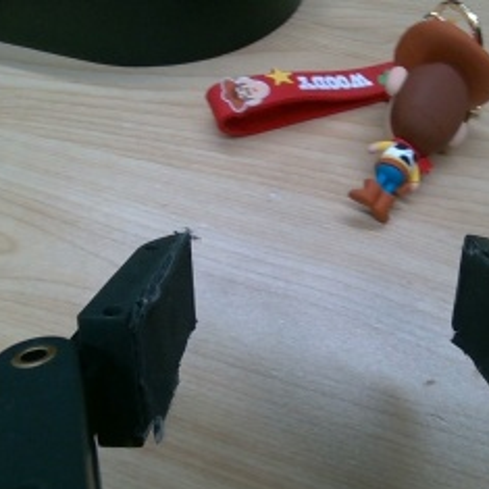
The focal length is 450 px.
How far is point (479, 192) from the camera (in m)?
0.162
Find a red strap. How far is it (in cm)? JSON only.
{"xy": [261, 103], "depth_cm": 16.4}
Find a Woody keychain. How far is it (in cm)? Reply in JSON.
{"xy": [438, 80], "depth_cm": 15.3}
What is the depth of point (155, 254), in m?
0.088
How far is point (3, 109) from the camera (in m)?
0.182
